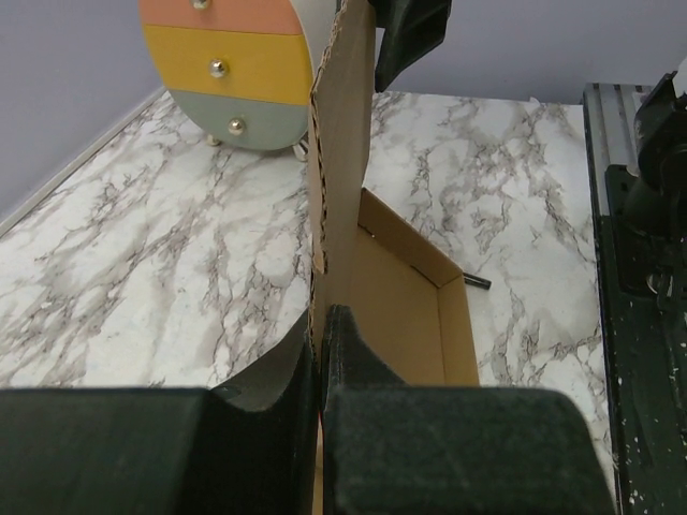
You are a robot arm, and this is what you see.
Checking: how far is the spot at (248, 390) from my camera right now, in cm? About 7.5 cm.
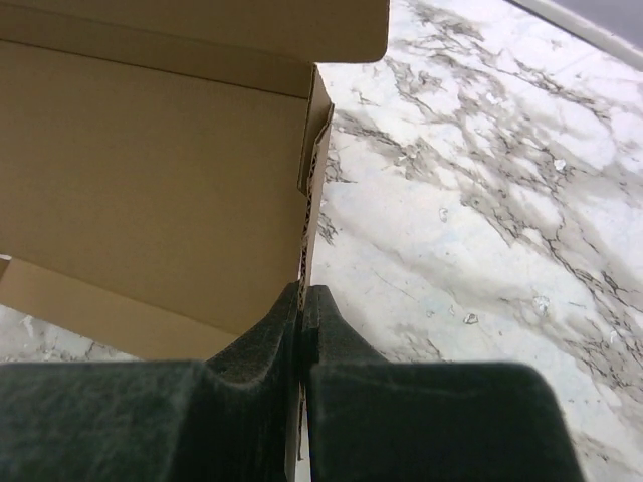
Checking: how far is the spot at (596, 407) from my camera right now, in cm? About 20.8 cm.
